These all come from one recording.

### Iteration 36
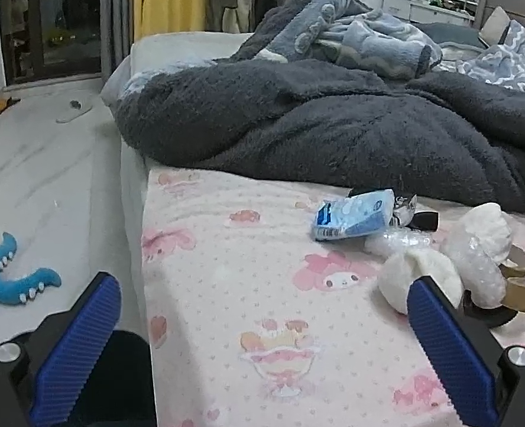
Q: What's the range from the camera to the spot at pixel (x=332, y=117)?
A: Judging by eye, the spot at pixel (x=332, y=117) is 430 millimeters from the camera.
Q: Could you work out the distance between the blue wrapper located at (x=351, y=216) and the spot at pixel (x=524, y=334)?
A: Taking depth into account, the blue wrapper located at (x=351, y=216) and the spot at pixel (x=524, y=334) are 197 millimeters apart.
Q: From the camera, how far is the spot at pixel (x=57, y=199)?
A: The camera sees the spot at pixel (x=57, y=199) at a depth of 1086 millimeters.

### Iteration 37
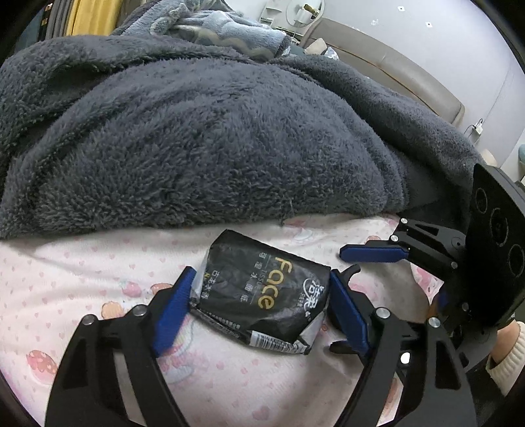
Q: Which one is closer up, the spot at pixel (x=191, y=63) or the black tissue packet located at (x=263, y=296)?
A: Weighing the spot at pixel (x=191, y=63) against the black tissue packet located at (x=263, y=296) for camera distance, the nearer is the black tissue packet located at (x=263, y=296).
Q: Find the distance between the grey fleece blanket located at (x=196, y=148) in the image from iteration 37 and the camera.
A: The distance between the lens and the grey fleece blanket located at (x=196, y=148) in the image from iteration 37 is 97 millimeters.
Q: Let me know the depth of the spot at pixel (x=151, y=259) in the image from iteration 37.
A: Relative to the camera, the spot at pixel (x=151, y=259) in the image from iteration 37 sits at a depth of 99 millimeters.
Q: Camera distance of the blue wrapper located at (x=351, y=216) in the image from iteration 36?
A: Along the camera's viewing axis, the blue wrapper located at (x=351, y=216) in the image from iteration 36 is 327 millimeters out.
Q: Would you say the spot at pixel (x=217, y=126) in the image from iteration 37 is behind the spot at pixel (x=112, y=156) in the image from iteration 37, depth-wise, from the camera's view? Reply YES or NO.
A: YES
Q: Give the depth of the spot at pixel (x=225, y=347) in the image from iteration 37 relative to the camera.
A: The spot at pixel (x=225, y=347) in the image from iteration 37 has a depth from the camera of 85 millimeters.
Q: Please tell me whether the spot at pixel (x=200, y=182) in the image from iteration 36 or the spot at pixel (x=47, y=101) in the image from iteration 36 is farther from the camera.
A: Of the spot at pixel (x=200, y=182) in the image from iteration 36 and the spot at pixel (x=47, y=101) in the image from iteration 36, the more remote from the camera is the spot at pixel (x=47, y=101) in the image from iteration 36.
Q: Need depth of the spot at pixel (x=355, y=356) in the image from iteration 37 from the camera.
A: The z-distance from the camera to the spot at pixel (x=355, y=356) in the image from iteration 37 is 100 millimeters.
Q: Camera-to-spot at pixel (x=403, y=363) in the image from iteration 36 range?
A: The spot at pixel (x=403, y=363) in the image from iteration 36 sits 232 millimeters from the camera.
